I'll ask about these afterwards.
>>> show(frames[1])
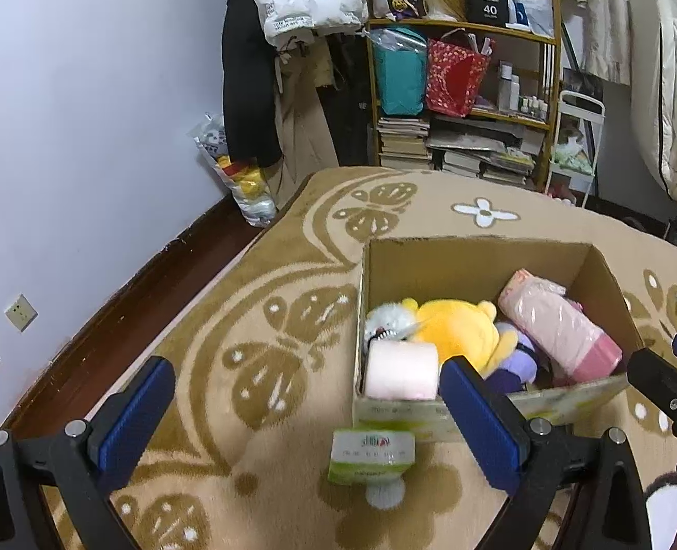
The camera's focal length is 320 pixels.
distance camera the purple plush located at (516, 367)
About 0.242m.

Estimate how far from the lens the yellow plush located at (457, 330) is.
About 0.246m.

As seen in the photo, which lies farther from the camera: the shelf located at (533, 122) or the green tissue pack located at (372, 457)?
The shelf.

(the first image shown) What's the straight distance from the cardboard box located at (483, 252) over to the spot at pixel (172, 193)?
About 1.101m.

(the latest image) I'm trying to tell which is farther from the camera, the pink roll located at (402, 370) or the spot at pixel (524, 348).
The spot at pixel (524, 348).

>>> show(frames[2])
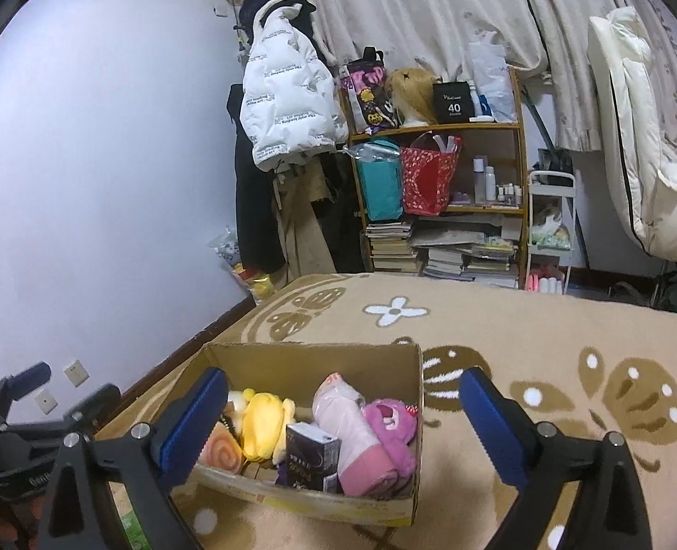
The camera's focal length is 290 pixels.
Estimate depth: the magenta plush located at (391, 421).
About 0.226m.

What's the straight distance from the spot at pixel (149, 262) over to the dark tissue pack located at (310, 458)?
About 1.128m.

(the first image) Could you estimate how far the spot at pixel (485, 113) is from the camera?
About 0.945m.

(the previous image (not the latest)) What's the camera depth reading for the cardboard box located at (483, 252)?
About 0.267m.

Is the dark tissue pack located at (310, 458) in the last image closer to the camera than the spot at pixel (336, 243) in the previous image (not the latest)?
Yep.

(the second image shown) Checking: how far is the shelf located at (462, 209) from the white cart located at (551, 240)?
About 0.371m.

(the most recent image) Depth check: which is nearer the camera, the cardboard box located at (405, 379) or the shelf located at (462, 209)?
The cardboard box.

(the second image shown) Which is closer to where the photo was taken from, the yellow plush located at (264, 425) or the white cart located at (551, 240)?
The yellow plush.

